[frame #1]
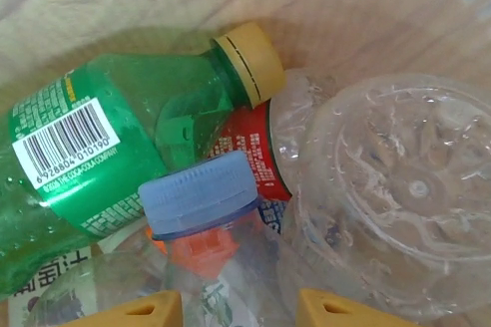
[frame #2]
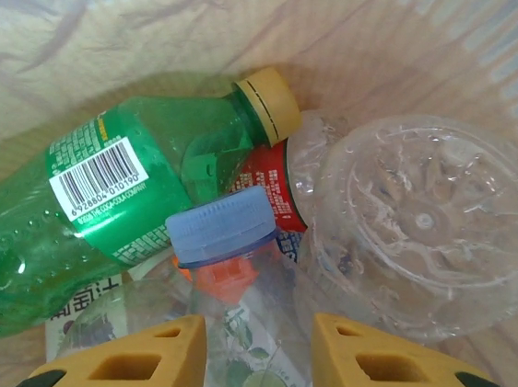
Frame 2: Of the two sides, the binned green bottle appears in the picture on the left.
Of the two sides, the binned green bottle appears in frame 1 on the left.
